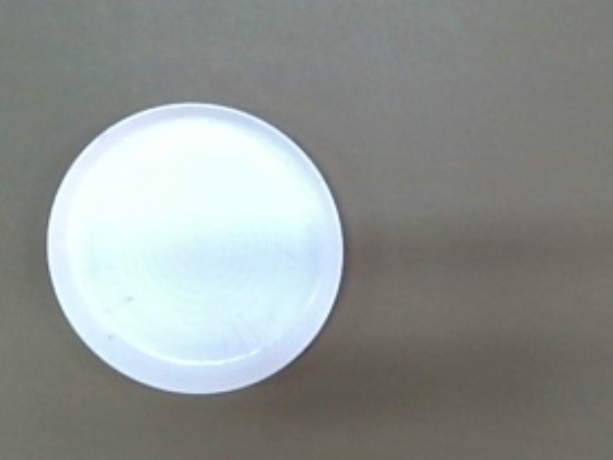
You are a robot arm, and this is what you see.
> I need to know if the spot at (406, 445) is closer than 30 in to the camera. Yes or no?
yes
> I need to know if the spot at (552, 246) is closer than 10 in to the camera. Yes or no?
no
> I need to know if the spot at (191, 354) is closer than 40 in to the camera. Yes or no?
yes
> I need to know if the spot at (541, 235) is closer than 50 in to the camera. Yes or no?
yes
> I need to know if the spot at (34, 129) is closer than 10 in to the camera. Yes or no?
no
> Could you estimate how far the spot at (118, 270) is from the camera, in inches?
21.9 in
